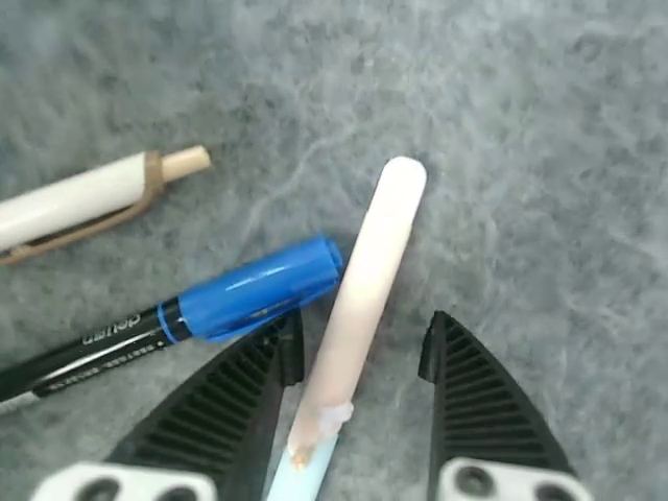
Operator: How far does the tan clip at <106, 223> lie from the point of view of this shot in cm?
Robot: around 12.0 cm
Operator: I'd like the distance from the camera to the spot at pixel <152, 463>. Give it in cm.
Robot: around 8.0 cm
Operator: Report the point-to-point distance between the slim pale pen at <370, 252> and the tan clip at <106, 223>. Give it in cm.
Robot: around 6.7 cm
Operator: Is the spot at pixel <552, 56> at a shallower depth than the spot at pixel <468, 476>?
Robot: no
